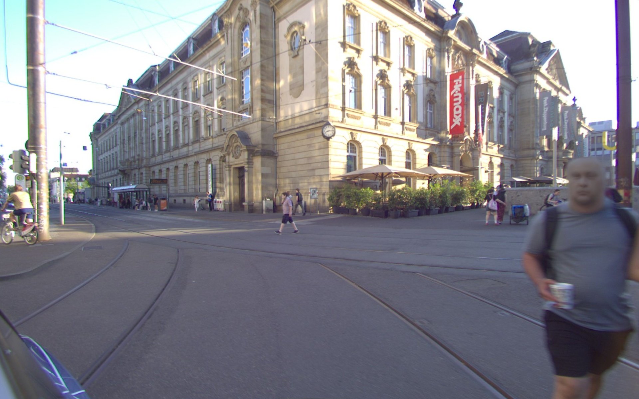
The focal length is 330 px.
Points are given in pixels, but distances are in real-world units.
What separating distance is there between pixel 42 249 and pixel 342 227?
10472 mm

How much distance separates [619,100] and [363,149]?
14910 mm

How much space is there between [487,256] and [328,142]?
16.5m

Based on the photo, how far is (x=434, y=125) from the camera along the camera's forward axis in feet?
108

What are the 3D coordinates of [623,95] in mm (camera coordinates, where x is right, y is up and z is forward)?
(12032, 3899, 12919)

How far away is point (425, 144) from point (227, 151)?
18.4 meters

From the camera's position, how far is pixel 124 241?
11.4 meters

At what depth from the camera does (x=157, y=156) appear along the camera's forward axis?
161 feet

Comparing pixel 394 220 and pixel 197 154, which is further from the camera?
pixel 197 154

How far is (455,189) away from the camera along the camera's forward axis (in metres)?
21.8

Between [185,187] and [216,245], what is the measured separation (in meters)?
34.3

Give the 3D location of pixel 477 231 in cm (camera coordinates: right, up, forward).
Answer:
(612, -120, 1244)

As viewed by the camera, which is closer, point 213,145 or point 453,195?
point 453,195

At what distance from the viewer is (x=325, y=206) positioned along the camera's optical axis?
23029 millimetres

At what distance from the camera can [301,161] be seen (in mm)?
25254

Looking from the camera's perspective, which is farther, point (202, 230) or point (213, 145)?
point (213, 145)

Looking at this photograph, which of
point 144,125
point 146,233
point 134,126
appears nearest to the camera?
point 146,233

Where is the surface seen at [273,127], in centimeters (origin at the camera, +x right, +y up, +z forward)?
(-345, 579, 2772)

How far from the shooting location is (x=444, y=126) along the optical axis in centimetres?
3328

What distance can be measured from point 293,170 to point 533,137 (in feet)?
128

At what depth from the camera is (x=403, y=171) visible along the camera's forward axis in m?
23.8

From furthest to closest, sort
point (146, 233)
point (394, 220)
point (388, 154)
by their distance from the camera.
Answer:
point (388, 154)
point (394, 220)
point (146, 233)

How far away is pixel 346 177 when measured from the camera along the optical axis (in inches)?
951
